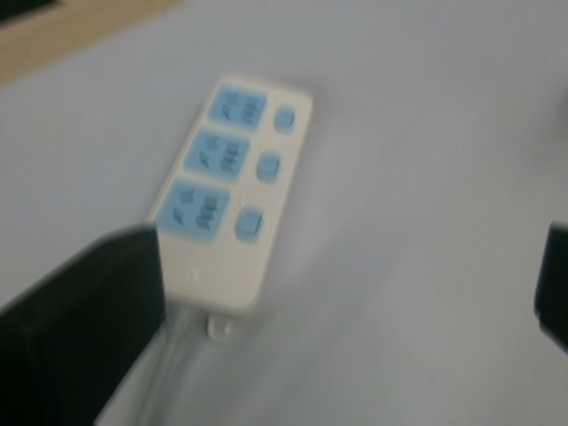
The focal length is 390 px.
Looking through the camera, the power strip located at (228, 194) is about 0.23 m away.
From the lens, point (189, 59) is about 0.33 m away.
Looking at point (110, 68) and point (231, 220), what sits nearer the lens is point (231, 220).
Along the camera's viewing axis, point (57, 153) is 0.27 m out.
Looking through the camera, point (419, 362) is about 0.22 m away.
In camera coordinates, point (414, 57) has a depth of 0.36 m.
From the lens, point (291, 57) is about 0.34 m away.
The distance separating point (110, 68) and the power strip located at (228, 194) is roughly 0.17 m.
